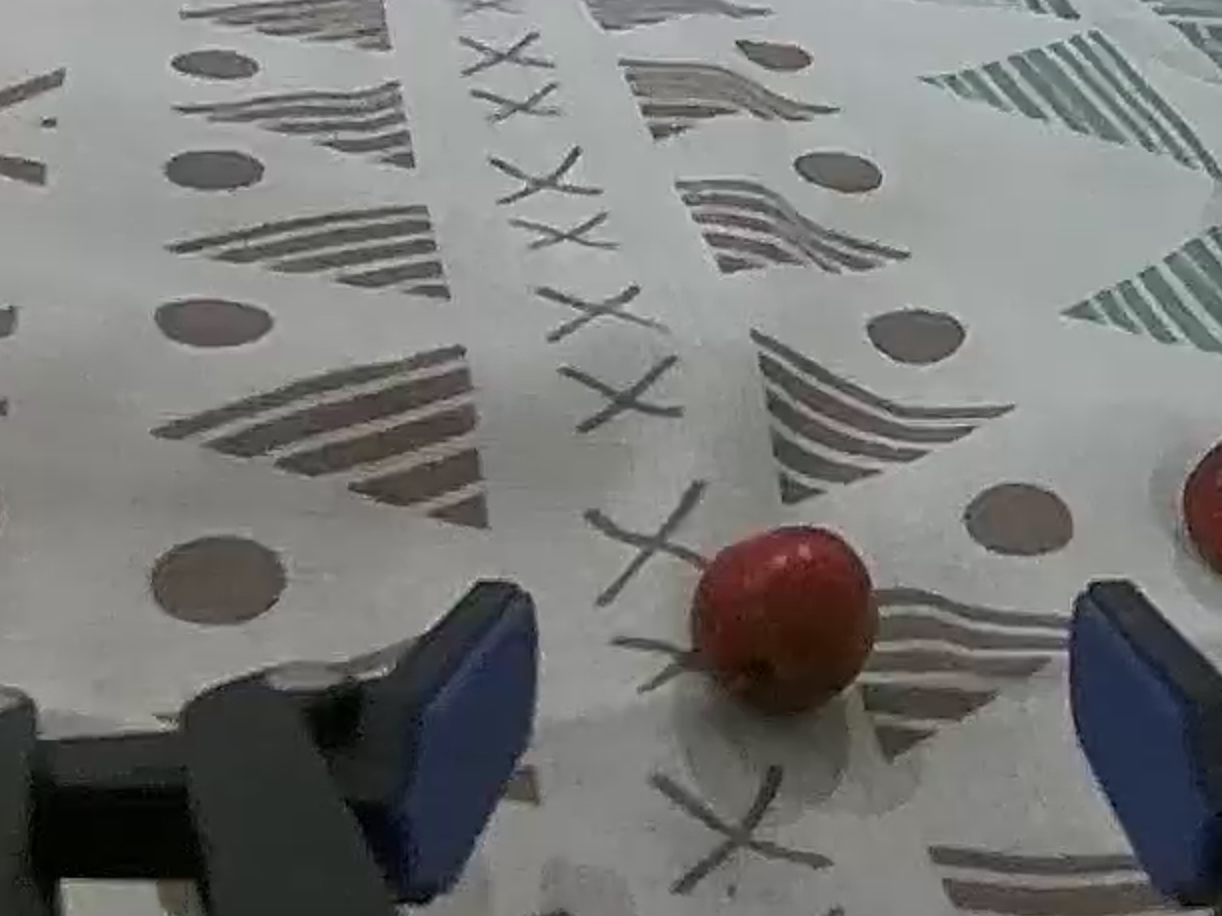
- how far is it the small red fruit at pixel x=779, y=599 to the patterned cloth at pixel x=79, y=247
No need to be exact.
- About 13 cm.
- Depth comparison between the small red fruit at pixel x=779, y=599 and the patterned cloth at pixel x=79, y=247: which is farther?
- the patterned cloth
